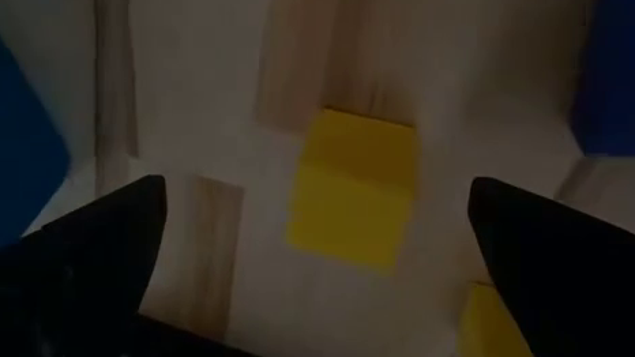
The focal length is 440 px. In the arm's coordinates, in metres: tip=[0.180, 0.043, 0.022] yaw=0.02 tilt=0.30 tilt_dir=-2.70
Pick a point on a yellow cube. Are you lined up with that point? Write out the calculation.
Yellow cube: at (356, 187)
Going straight down, the gripper lands at: (325, 195)
Error right in the image ~ 0.008 m
Error up in the image ~ 0.004 m
Image right, in the arm's axes = (cos(yaw), sin(yaw)) = (cos(0.02), sin(0.02)) = (1.000, 0.020)
Image up, in the arm's axes = (-sin(yaw), cos(yaw)) = (-0.020, 1.000)
Move = error right * image right + error up * image up = 0.008 * (1.000, 0.020) + 0.004 * (-0.020, 1.000) = (0.008, 0.004) m
Target = tip + move = (0.180, 0.043) + (0.008, 0.004) = (0.188, 0.047) m
Distance to move = sqrt(0.008**2 + 0.004**2) = 0.009 m
Lined up (within 0.02 m)? 0.009 < 0.02, so yes
